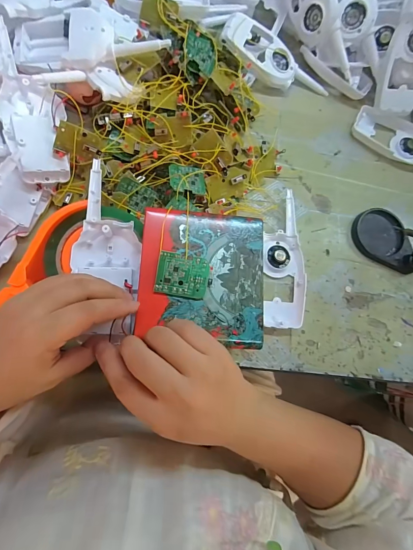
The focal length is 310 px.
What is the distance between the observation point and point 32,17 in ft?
1.036

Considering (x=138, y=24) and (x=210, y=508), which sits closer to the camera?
(x=210, y=508)

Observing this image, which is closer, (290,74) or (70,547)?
(70,547)

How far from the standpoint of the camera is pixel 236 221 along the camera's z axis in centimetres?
28.2

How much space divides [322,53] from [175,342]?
0.452 meters

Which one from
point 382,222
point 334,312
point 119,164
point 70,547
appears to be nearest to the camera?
point 70,547

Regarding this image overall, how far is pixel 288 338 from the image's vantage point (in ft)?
1.193

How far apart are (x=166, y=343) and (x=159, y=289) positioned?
2.27 inches

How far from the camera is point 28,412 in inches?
14.69

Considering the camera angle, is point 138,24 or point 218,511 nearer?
point 218,511

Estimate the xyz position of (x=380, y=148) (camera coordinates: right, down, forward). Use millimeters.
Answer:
(236, -173, 445)

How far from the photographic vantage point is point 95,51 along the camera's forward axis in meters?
0.309

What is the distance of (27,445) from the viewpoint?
331mm

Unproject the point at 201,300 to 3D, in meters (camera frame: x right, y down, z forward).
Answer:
(-0.005, 0.021, 0.259)

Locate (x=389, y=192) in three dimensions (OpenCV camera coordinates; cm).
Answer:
(24.3, -11.0, 43.5)

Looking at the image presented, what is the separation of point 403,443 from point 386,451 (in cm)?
93.1

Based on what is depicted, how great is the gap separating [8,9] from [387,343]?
21.73 inches

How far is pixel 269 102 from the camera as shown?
0.437 metres

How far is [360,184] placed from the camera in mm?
432

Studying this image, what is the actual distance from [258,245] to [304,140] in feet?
0.767

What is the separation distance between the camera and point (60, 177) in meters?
0.328

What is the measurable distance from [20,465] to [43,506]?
82mm

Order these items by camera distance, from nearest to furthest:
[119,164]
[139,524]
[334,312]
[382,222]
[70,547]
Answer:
[70,547] < [139,524] < [119,164] < [334,312] < [382,222]
